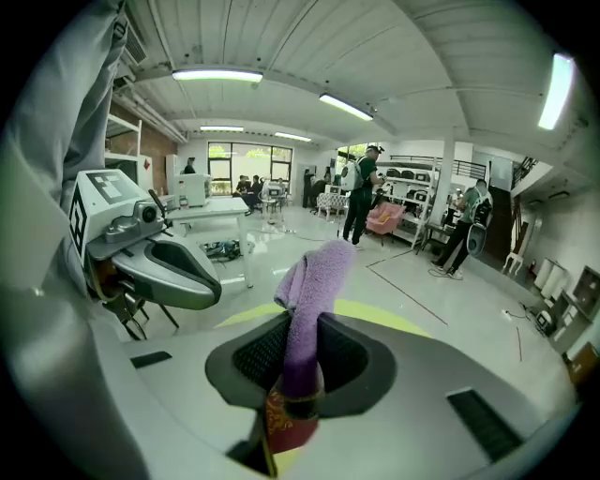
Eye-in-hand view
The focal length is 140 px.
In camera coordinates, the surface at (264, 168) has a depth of 17.4 ft.
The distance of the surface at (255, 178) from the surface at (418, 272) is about 16.5 ft.
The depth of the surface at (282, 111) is 9.6 ft.
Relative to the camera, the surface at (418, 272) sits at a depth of 6.3 ft.
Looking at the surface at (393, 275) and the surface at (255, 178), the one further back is the surface at (255, 178).
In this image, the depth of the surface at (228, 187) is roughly 15.7 ft.
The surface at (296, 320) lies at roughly 0.3 ft from the camera.
